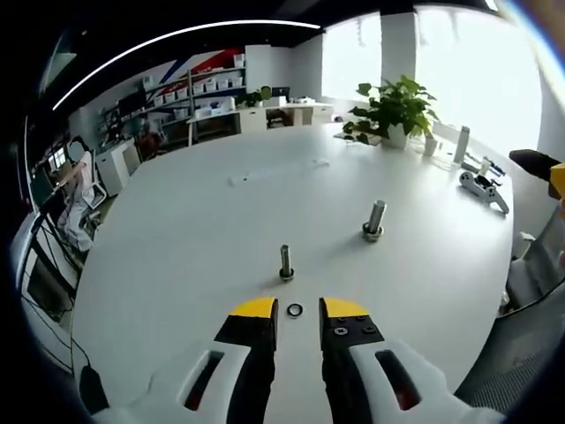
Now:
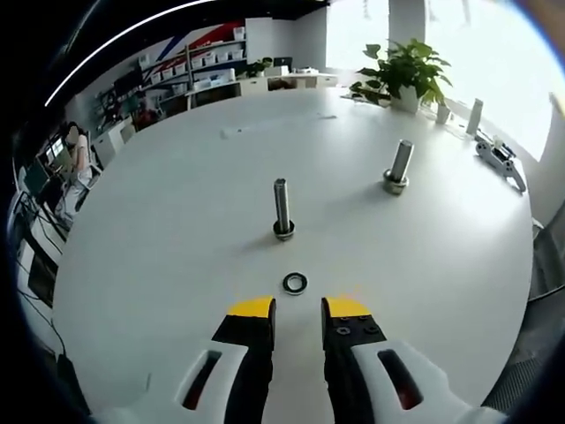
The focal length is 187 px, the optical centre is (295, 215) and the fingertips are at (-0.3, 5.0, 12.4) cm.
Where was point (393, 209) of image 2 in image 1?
[370, 254]
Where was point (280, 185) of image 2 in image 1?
[285, 250]
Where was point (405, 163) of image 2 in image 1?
[379, 218]
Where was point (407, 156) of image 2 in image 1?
[381, 213]
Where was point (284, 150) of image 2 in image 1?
[284, 203]
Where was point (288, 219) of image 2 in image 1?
[289, 268]
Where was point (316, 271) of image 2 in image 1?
[312, 299]
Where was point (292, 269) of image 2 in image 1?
[293, 301]
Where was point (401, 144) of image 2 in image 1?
[375, 205]
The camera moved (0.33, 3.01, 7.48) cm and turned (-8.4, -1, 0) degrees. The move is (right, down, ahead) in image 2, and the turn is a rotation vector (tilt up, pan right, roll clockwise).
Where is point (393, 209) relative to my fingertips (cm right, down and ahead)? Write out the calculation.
Same point in image 1: (370, 254)
Lens distortion: too large to triangulate
Depth ≈ 20.2 cm
Right of the camera ≈ 11.8 cm
Down from the camera ≈ -0.6 cm
From the fingertips = (right, down, depth) - fingertips = (11.8, -0.6, 20.2) - (-0.3, 5.0, 12.4) = (12.1, -5.6, 7.8) cm
Between the fingers? no
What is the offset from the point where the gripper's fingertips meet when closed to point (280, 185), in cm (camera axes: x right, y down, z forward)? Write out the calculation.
Same point in image 1: (285, 250)
Lens distortion: small
With the camera's turn undone = (285, 250) rotated by (8.4, 1, 0) degrees = (288, 222)
Shift in y = 222 - 185 = 37 px
Pixels from centre = 222 - 215 = 7 px
Depth = (focal length * move down - pixels from centre * move ahead) / shift = (187 * 3.01 - 7 * 7.48) / 37 = (562.87 - 52.36) / 37 = 510.51 / 37 = 13.8 cm
Right of the camera = (x - centre x) * depth / focal length = (280 - 295) * 13.8 / 187 = -1.1 cm
Down from the camera = (y - centre y) * depth / focal length = (185 - 215) * 13.8 / 187 = -2.2 cm
From the fingertips = (right, down, depth) - fingertips = (-1.1, -2.2, 13.8) - (-0.3, 5.0, 12.4) = (-0.8, -7.2, 1.4) cm
Between the fingers? no
